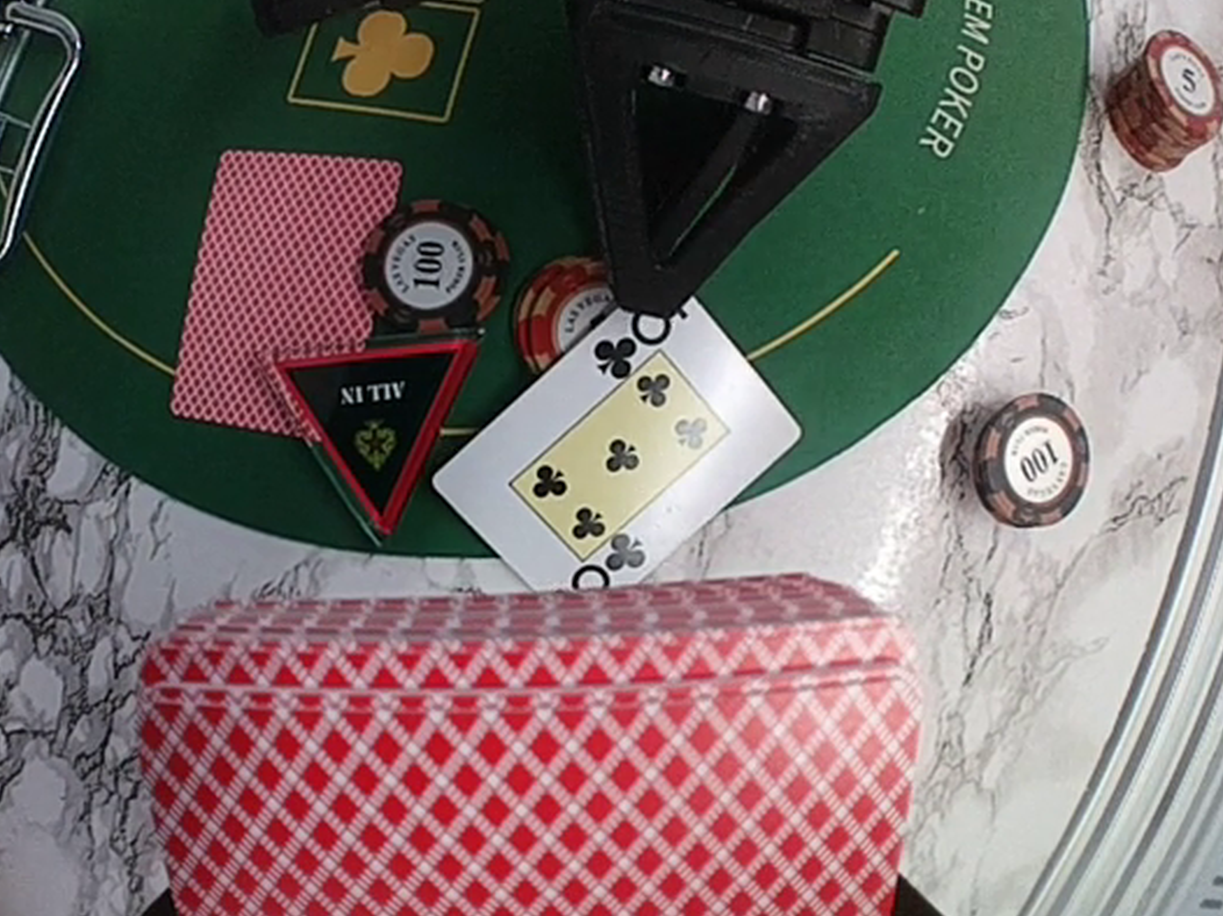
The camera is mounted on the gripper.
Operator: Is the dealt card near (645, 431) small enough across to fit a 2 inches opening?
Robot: No
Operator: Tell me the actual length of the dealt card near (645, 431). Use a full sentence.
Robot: The actual length of the dealt card near (645, 431) is close to 3.5 inches.
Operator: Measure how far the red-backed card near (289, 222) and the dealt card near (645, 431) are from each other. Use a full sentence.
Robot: The distance of the red-backed card near (289, 222) from the dealt card near (645, 431) is about 5.0 inches.
